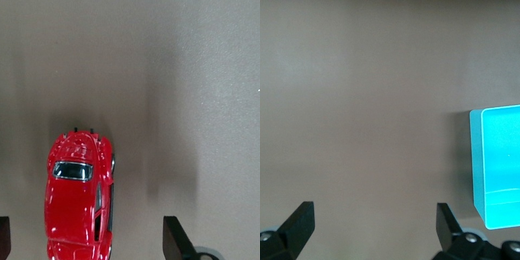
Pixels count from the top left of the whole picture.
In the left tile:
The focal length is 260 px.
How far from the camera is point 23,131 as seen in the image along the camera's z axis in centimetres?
18.2

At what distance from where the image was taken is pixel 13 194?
0.642ft

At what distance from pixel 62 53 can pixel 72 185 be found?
0.088m

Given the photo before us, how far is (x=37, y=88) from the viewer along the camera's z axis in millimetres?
176

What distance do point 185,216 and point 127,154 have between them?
0.189ft

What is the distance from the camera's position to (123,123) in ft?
0.562

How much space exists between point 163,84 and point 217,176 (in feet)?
0.223

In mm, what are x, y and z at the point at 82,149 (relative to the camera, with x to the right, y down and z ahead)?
(-27, 11, 144)

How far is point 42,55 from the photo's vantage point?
0.172 meters

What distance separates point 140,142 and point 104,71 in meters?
0.052

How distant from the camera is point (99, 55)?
0.167m

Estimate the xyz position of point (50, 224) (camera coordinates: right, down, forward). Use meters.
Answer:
(-0.045, 0.054, 0.145)

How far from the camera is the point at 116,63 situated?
6.51 inches

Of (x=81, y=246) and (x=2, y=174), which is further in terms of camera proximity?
(x=2, y=174)

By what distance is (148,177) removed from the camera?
17.8 centimetres

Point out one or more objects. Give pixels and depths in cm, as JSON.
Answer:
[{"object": "red beetle toy", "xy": [79, 201], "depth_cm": 14.1}]

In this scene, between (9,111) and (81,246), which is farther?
(9,111)
